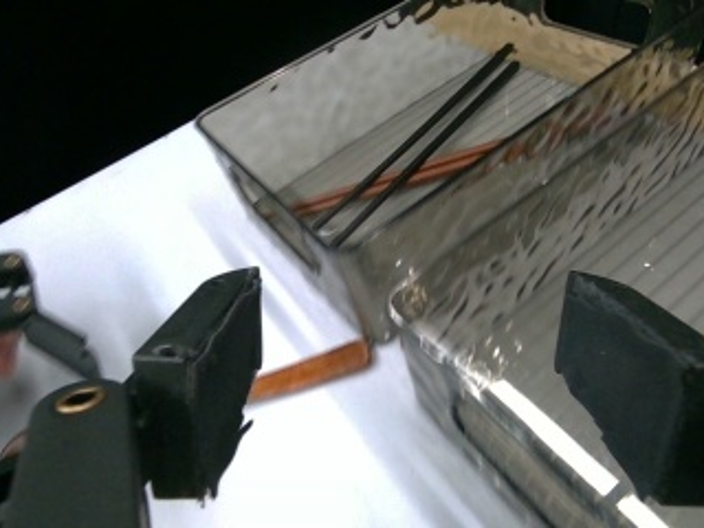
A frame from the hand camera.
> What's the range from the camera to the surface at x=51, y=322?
8.5 inches.
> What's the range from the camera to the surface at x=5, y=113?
16.2 inches.
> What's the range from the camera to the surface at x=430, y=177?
12.1 inches.
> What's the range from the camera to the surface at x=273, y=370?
9.6 inches.
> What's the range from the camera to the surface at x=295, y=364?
9.6 inches.
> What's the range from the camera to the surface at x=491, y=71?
14.7 inches.
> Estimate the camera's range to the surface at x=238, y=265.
12.0 inches.
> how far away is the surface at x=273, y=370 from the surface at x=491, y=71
11.3 inches.
